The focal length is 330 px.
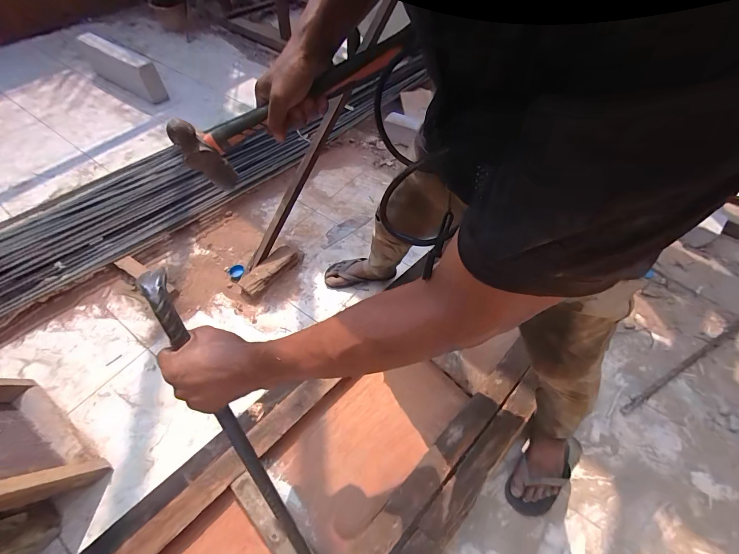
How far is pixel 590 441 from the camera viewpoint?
3.077 ft

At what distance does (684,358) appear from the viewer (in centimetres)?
106.4

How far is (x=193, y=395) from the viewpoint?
36.9cm

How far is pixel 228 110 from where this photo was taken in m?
1.939

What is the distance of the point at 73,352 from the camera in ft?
3.335

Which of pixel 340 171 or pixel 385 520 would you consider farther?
pixel 340 171

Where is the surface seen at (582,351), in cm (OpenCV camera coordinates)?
(35.6, 12.5, 55.4)

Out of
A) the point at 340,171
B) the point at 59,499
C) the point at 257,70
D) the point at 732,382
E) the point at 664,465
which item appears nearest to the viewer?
the point at 59,499

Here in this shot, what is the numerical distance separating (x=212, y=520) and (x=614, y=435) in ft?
3.568

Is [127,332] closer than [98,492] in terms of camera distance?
No

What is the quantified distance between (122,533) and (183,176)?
1.234m

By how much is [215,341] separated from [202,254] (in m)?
1.030

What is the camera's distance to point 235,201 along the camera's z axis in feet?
4.689

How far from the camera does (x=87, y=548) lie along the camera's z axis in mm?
707

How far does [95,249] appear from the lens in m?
1.184

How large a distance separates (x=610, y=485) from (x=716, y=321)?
720 millimetres

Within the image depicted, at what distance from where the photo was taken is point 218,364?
367 millimetres

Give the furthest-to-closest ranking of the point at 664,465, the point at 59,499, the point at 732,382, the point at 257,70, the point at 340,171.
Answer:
the point at 257,70 → the point at 340,171 → the point at 732,382 → the point at 664,465 → the point at 59,499

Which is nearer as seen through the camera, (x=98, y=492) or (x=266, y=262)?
(x=98, y=492)

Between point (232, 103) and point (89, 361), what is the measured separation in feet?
5.188

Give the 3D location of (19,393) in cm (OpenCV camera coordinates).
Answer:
(-91.4, 30.5, 86.4)

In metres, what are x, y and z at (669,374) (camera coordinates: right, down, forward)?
(0.946, 0.309, 1.045)

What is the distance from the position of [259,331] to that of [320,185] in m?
0.747
